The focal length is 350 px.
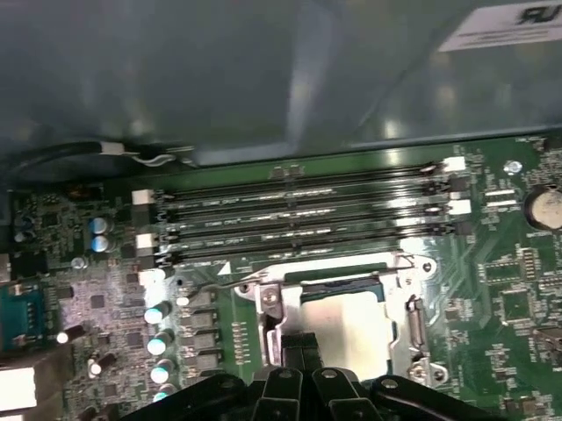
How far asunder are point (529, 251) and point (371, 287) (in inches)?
3.47

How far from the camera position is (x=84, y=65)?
7.6cm

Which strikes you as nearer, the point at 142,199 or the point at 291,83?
the point at 291,83

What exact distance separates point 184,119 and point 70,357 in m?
0.14

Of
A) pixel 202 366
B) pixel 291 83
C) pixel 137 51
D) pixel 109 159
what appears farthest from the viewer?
pixel 202 366

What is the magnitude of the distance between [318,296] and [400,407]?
0.07 m

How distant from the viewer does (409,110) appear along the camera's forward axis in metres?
0.13

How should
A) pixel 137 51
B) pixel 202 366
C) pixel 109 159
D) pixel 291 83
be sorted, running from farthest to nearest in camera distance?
pixel 202 366
pixel 109 159
pixel 291 83
pixel 137 51

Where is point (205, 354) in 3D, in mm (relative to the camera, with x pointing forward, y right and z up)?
(169, -36, -69)

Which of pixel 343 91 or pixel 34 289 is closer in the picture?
pixel 343 91

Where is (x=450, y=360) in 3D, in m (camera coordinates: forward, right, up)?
(0.178, 0.088, -0.075)

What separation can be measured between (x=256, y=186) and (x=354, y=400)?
110 millimetres

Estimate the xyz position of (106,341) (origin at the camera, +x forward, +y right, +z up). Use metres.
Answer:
(0.174, -0.087, -0.064)

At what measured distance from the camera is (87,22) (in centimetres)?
6.2

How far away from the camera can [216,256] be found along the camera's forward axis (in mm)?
177

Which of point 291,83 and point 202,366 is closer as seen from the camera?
point 291,83

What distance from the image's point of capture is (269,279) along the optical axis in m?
0.18

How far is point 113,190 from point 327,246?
11.3 centimetres

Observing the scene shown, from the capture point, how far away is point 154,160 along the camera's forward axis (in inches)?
6.10

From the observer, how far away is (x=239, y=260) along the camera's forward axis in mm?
177

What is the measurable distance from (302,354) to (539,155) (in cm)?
16.2

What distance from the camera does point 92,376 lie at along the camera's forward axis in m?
0.17

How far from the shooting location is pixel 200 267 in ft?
0.58
